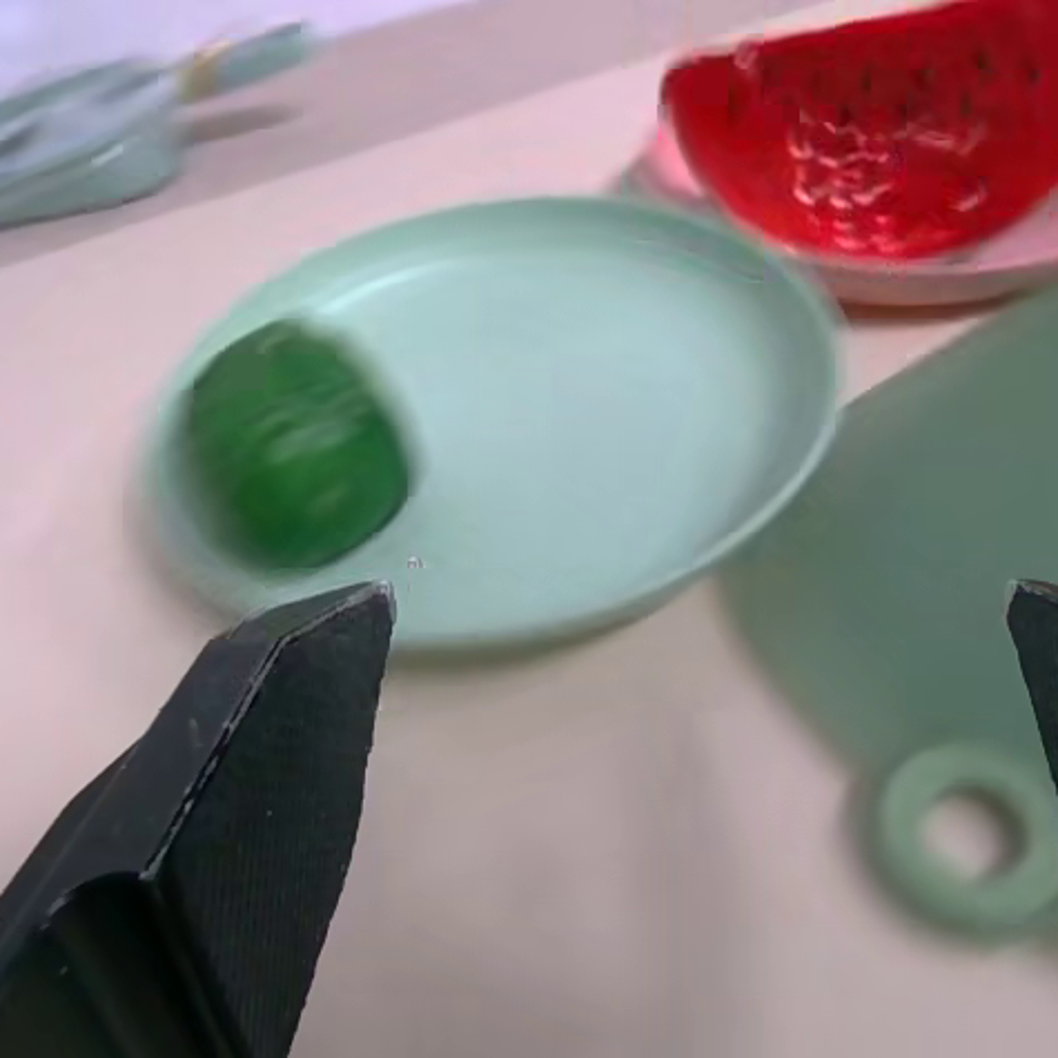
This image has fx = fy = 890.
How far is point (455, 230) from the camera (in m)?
0.32
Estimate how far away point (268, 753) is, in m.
0.07
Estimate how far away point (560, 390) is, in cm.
27.2
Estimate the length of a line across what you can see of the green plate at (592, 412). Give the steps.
Physical span ≈ 18.5 cm
Endpoints: (147, 461), (836, 386)
Apparent span = √((836 − 147)² + (461 − 386)²) = 693 px
